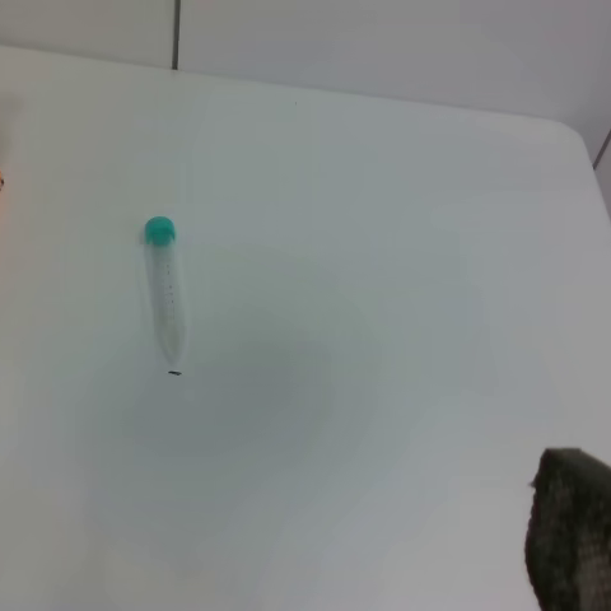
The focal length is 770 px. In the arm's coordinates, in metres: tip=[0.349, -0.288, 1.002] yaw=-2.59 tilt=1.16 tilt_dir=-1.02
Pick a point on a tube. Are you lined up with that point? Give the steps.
Tube: pixel (164, 293)
Going straight down, the gripper lands: below the image
Offset right in the image ~ -0.025 m
Offset up in the image ~ 0.305 m
Image right, in the arm's axes = (cos(yaw), sin(yaw)) = (cos(-2.59), sin(-2.59)) = (-0.852, -0.524)
Image up, in the arm's axes = (-sin(yaw), cos(yaw)) = (0.524, -0.852)
Move = offset right * image right + offset up * image up = -0.025 * (-0.852, -0.524) + 0.305 * (0.524, -0.852) = (0.181, -0.247) m
New position = tip + move = (0.349, -0.288) + (0.181, -0.247) = (0.530, -0.535) m
Length of the move = sqrt(0.181**2 + (-0.247)**2) = 0.306 m
Lined up (within 0.02 m)? 0.306 >= 0.02, so no
